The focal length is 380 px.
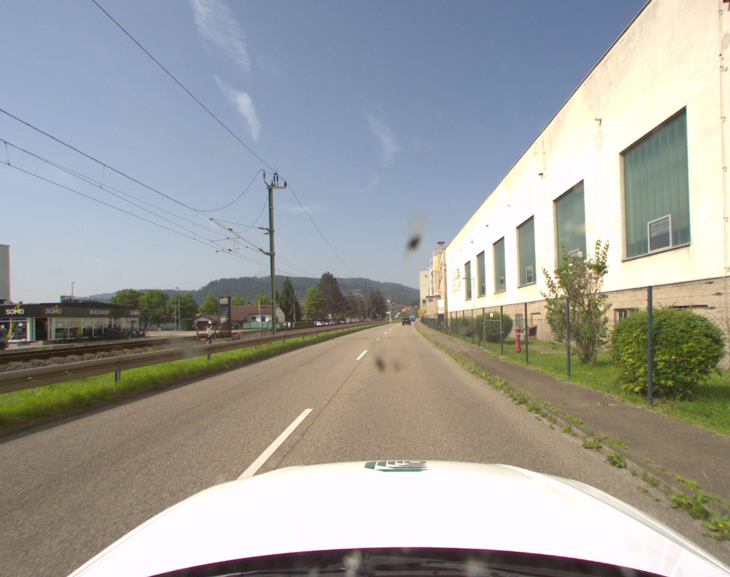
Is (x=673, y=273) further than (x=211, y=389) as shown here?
Yes

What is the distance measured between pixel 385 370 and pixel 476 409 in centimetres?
524

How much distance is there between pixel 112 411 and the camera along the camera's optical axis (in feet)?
21.6

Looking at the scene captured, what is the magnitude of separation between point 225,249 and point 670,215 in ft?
85.8

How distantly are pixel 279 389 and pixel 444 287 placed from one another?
157 feet

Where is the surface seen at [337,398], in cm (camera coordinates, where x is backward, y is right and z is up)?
(-723, -52, -212)

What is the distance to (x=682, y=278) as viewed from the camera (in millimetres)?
10566

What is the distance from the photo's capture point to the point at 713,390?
5956mm

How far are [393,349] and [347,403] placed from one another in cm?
1180

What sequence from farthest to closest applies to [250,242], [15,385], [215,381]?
[250,242], [215,381], [15,385]

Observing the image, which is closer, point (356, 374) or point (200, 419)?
point (200, 419)

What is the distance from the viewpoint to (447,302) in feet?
176

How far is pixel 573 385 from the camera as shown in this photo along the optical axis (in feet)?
24.2

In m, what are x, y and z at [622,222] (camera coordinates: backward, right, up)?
(-13.52, 9.47, 2.38)

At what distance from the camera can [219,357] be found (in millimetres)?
13382

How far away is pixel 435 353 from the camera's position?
1601 cm

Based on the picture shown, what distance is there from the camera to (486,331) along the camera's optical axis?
18.9 metres

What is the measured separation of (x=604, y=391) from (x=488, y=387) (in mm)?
2263

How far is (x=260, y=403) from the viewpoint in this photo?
22.8 ft

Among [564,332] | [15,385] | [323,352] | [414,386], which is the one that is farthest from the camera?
[323,352]

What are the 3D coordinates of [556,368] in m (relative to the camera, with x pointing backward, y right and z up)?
(-9.39, 4.98, -2.06)

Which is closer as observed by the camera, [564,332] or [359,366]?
[564,332]

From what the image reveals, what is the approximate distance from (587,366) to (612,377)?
3.23m
